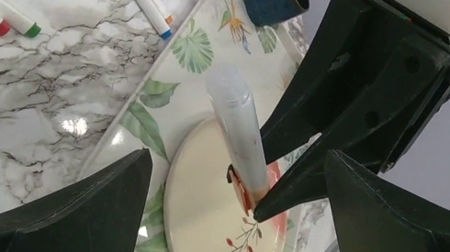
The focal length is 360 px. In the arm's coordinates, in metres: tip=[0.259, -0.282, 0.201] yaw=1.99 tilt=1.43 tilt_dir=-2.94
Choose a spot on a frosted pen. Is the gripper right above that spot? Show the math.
Frosted pen: pixel (230, 96)
Going straight down, the gripper lands at: (27, 207)
Offset right in the image ≈ -0.012 m (measured parallel to the ground, though from here the point appears right of the landing spot)
Offset up in the image ≈ 0.023 m
Image right, in the arm's axes = (cos(yaw), sin(yaw)) = (cos(1.99), sin(1.99)) = (-0.407, 0.913)
Image up, in the arm's axes = (-sin(yaw), cos(yaw)) = (-0.913, -0.407)
Move = offset right × image right + offset up × image up = -0.012 × (-0.407, 0.913) + 0.023 × (-0.913, -0.407) = (-0.016, -0.020) m
Target = tip + move = (0.259, -0.282) + (-0.016, -0.020) = (0.243, -0.302) m
Length of the move = √((-0.016)² + (-0.020)²) = 0.026 m
Lined up (within 0.02 m)? 0.026 ≥ 0.02, so no
